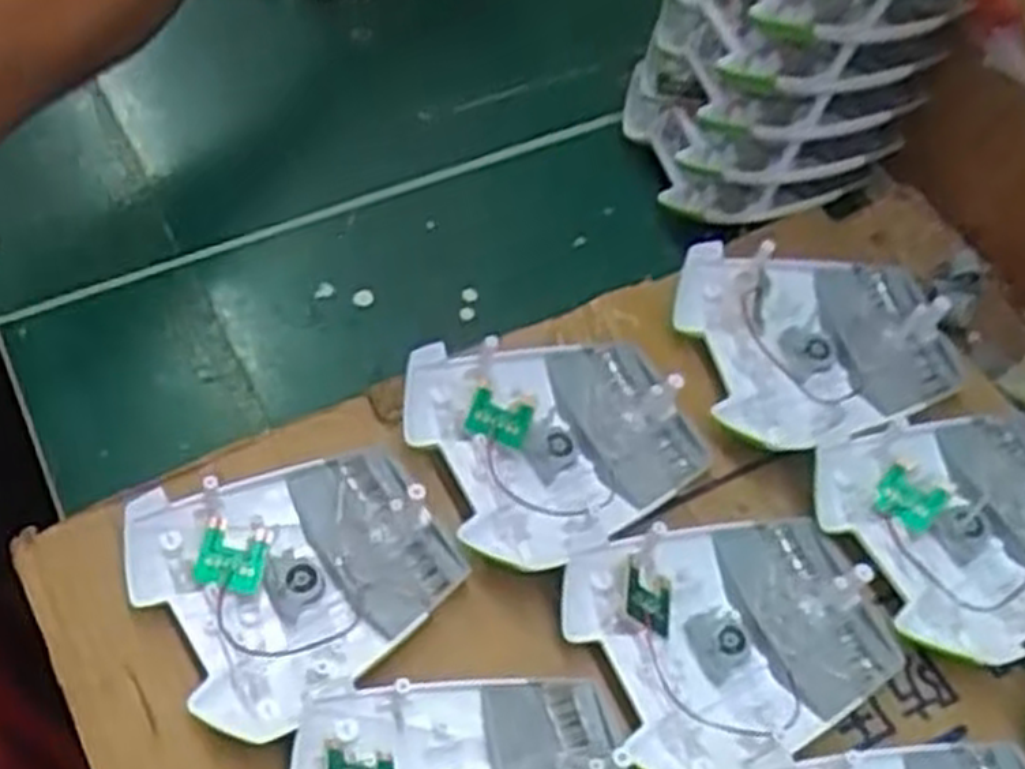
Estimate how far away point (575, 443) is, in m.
0.418
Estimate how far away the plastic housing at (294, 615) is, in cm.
40.2
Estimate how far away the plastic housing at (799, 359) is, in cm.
45.8
